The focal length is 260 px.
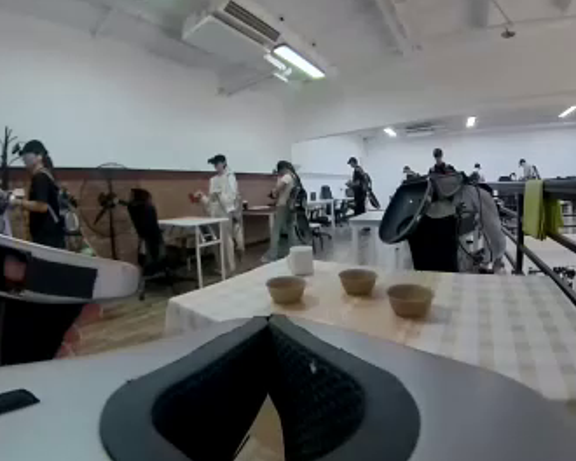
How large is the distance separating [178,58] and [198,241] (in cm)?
260.0

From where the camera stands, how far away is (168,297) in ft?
8.126

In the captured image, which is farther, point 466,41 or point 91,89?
point 466,41

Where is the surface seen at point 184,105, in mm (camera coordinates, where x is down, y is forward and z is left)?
(-1719, 3220, 1448)

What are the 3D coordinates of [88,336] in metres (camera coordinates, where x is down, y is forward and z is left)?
(0.864, 1.679, 1.505)

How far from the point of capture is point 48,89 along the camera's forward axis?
5.983ft

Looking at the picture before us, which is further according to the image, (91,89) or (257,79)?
(257,79)

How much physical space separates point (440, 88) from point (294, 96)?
276.6 centimetres

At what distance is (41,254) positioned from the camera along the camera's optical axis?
0.367ft

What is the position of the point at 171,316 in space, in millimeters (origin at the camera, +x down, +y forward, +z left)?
(252, 701, 324)

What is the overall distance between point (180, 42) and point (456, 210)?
360.2cm

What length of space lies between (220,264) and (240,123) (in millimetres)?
2376

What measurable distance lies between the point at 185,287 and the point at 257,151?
2.764 meters

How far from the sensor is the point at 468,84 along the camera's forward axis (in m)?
3.292

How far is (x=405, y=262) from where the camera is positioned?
3.410 meters

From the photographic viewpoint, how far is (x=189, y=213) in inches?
138.34

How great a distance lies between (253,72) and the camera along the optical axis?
11.879ft

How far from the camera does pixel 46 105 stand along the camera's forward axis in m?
1.849

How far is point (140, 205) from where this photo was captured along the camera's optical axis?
221.8 cm

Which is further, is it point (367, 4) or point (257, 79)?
point (257, 79)

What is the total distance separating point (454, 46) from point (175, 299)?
16.387 ft

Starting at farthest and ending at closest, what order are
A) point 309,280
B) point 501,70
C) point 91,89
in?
1. point 501,70
2. point 91,89
3. point 309,280

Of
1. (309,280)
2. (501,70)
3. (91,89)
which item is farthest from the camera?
(501,70)
